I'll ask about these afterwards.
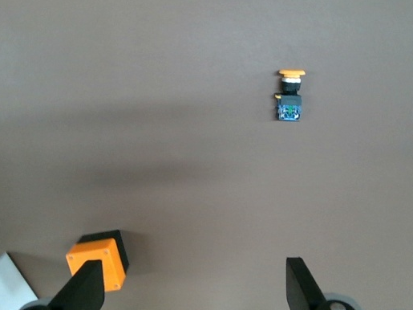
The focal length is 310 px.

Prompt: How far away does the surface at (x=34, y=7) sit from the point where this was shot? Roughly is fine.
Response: 0.47 metres

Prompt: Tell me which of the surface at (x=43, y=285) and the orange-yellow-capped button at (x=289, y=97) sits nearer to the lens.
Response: the orange-yellow-capped button at (x=289, y=97)

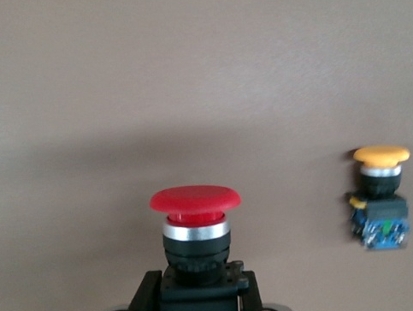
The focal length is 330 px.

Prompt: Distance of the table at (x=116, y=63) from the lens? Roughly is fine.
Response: 0.26 metres

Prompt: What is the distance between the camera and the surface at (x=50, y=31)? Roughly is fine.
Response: 0.26 metres

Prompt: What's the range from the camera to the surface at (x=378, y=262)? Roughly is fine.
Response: 0.28 metres

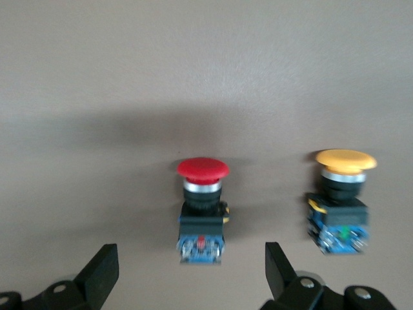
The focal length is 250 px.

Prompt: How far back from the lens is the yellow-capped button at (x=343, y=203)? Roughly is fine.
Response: 0.19 metres

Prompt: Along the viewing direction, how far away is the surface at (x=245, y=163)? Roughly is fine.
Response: 0.20 metres

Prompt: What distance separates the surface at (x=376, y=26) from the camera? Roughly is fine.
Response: 0.18 metres

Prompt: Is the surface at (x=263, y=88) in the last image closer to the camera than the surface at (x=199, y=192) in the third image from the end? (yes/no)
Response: yes

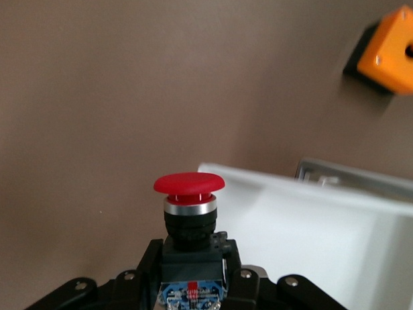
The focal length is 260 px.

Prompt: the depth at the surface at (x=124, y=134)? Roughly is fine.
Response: 0.36 metres

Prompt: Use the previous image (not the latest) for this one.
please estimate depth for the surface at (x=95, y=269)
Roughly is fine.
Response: 0.12 metres

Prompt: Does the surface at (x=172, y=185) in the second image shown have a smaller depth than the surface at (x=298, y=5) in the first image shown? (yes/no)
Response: yes

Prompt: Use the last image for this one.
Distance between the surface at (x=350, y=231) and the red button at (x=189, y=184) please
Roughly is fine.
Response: 0.21 metres

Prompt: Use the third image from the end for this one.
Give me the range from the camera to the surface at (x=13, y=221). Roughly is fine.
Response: 0.28 metres

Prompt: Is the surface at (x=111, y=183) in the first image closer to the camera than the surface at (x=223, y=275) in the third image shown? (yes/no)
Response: no

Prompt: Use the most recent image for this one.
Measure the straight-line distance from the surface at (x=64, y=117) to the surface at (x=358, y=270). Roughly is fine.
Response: 0.41 metres

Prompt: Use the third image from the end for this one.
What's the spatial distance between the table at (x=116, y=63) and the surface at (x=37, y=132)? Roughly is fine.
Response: 0.09 metres

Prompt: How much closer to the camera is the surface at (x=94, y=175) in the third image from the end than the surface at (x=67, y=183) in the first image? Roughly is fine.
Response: 0.26 metres

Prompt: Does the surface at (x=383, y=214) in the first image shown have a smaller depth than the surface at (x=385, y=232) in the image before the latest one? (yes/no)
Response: no

